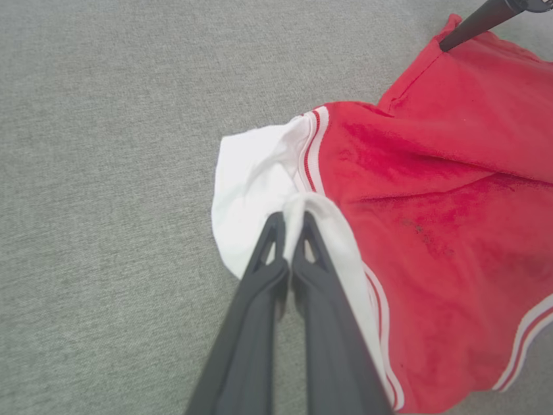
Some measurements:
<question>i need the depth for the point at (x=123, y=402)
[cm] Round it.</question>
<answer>I'd estimate 15 centimetres.</answer>
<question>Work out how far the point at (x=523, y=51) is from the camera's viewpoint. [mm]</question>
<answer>Somewhere near 297 millimetres.</answer>
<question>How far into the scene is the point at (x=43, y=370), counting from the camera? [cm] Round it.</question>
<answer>It's about 15 centimetres away.</answer>
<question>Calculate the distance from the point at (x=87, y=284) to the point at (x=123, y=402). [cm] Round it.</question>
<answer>It's about 6 centimetres.</answer>
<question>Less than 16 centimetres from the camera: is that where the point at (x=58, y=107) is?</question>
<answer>No</answer>
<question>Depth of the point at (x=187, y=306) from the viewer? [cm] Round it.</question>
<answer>I'd estimate 17 centimetres.</answer>
